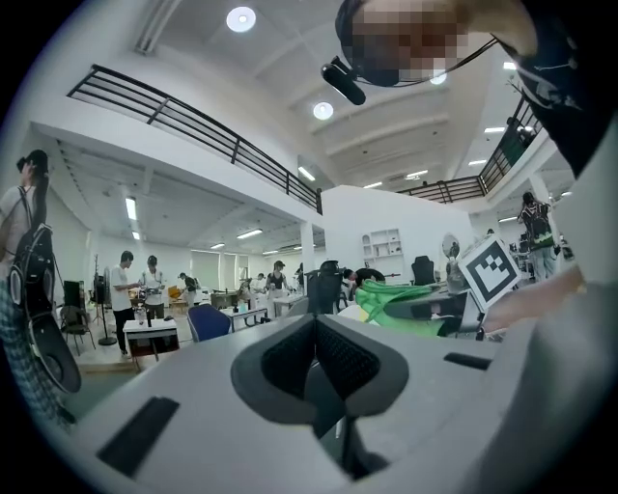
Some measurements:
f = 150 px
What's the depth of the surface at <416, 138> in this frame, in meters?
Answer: About 4.40 meters.
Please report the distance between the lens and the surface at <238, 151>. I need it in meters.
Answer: About 2.33 meters.
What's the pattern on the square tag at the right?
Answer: It has a blocky black-and-white fiducial-style pattern.
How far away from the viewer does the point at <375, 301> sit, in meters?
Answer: About 0.22 meters.
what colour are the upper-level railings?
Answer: Black or very dark
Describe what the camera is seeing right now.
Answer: A fisheye view past dark gripper jaws into a large white two-level room, with several people standing around tables, chairs, a green item and a black-and-white square marker.
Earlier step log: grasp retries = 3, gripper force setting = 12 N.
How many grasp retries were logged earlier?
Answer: The log shows 3 grasp retries.
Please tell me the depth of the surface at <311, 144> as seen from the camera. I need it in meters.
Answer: About 4.66 meters.
